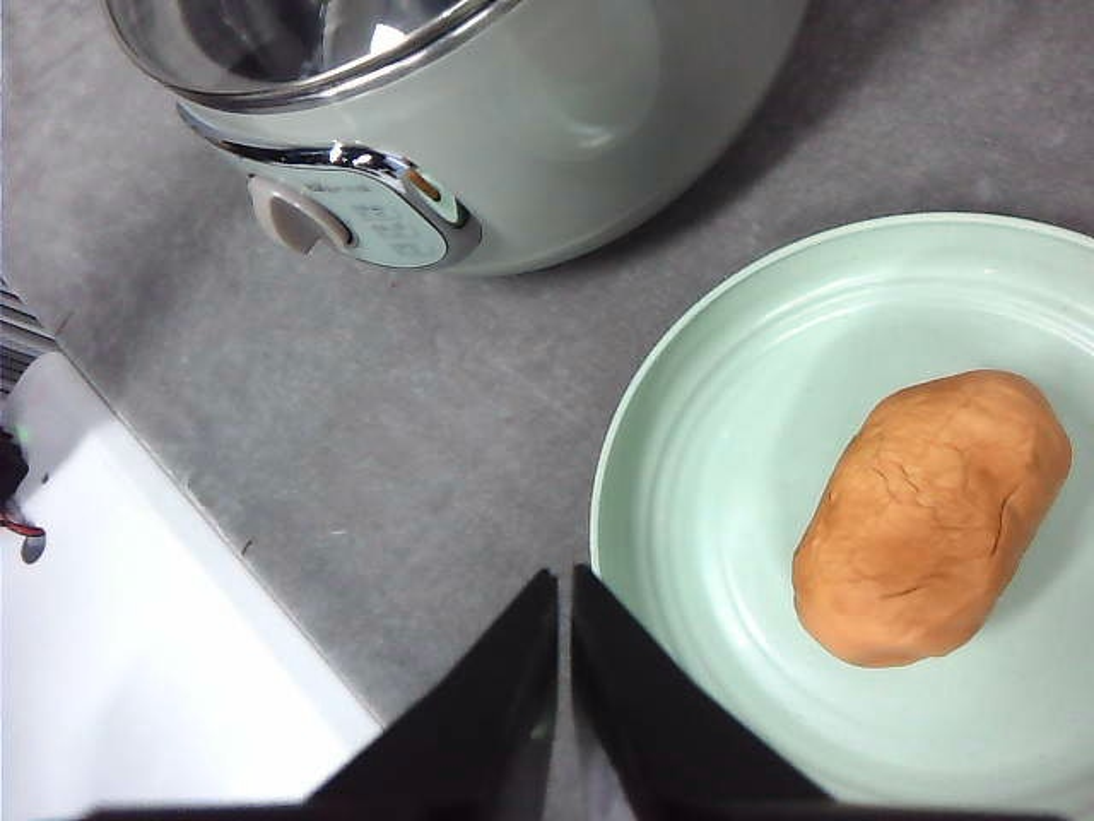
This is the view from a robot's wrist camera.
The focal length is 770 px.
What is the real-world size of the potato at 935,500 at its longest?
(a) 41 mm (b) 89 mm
b
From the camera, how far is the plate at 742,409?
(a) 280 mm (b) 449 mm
a
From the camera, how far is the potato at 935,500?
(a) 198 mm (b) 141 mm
a
